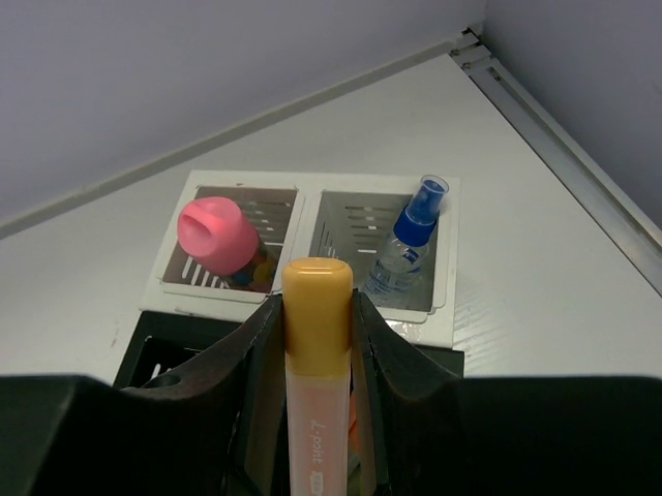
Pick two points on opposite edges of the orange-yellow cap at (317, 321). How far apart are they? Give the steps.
Physical size ≈ 4.2 cm
Opposite edges: (317, 257), (317, 375)
Size in the image = 375 − 257 = 118 px
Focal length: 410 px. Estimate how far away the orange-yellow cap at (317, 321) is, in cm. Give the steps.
Distance from the camera = focal length × physical size ÷ size in the image = 410 × 4.2 ÷ 118 = 14.6 cm
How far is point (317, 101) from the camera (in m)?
0.512
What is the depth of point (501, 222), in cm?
38.4
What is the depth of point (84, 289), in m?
0.430
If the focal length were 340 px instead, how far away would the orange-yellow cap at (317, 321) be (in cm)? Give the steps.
Distance from the camera = focal length × physical size ÷ size in the image = 340 × 4.2 ÷ 118 = 12.1 cm
